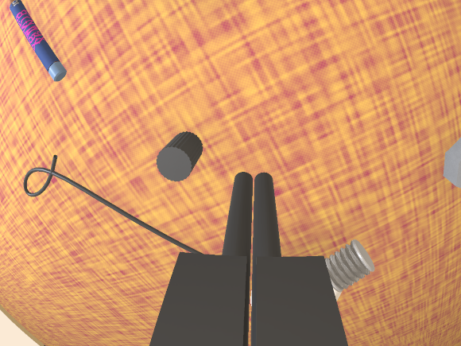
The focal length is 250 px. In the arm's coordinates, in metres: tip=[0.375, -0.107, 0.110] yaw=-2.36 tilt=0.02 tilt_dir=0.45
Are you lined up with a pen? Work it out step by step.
Pen: pixel (36, 40)
Going straight down, the gripper lands at: (255, 160)
Error right in the picture ~ -0.149 m
Error up in the picture ~ 0.084 m
Picture right, in the arm's axes = (cos(yaw), sin(yaw)) = (cos(-2.36), sin(-2.36)) = (-0.710, -0.704)
Picture up, in the arm's axes = (-sin(yaw), cos(yaw)) = (0.704, -0.710)
Move = error right * picture right + error up * picture up = -0.149 * (-0.710, -0.704) + 0.084 * (0.704, -0.710) = (0.165, 0.045) m
Goal = tip + move = (0.375, -0.107) + (0.165, 0.045) = (0.540, -0.062) m
Length of the move = sqrt(0.165**2 + 0.045**2) = 0.171 m
Lined up (within 0.02 m)? 0.171 >= 0.02, so no
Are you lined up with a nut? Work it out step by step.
Nut: pixel (459, 161)
Going straight down, the gripper lands at: (255, 160)
Error right in the picture ~ 0.134 m
Error up in the picture ~ 0.010 m
Picture right, in the arm's axes = (cos(yaw), sin(yaw)) = (cos(-2.36), sin(-2.36)) = (-0.710, -0.704)
Picture up, in the arm's axes = (-sin(yaw), cos(yaw)) = (0.704, -0.710)
Move = error right * picture right + error up * picture up = 0.134 * (-0.710, -0.704) + 0.010 * (0.704, -0.710) = (-0.088, -0.101) m
Goal = tip + move = (0.375, -0.107) + (-0.088, -0.101) = (0.287, -0.208) m
Length of the move = sqrt((-0.088)**2 + (-0.101)**2) = 0.134 m
Lined up (within 0.02 m)? 0.134 >= 0.02, so no
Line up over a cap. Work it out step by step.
Cap: pixel (180, 156)
Going straight down, the gripper lands at: (255, 160)
Error right in the picture ~ -0.038 m
Error up in the picture ~ 0.012 m
Picture right, in the arm's axes = (cos(yaw), sin(yaw)) = (cos(-2.36), sin(-2.36)) = (-0.710, -0.704)
Picture up, in the arm's axes = (-sin(yaw), cos(yaw)) = (0.704, -0.710)
Move = error right * picture right + error up * picture up = -0.038 * (-0.710, -0.704) + 0.012 * (0.704, -0.710) = (0.035, 0.018) m
Goal = tip + move = (0.375, -0.107) + (0.035, 0.018) = (0.410, -0.089) m
Length of the move = sqrt(0.035**2 + 0.018**2) = 0.039 m
Already lined up (within 0.02 m)? 0.039 >= 0.02, so no
